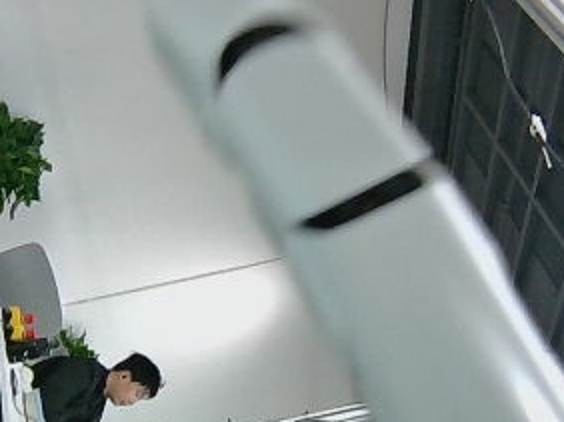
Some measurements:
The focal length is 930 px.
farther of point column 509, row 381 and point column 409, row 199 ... point column 409, row 199
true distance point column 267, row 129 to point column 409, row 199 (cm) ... 3.0
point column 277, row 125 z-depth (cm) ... 17.5
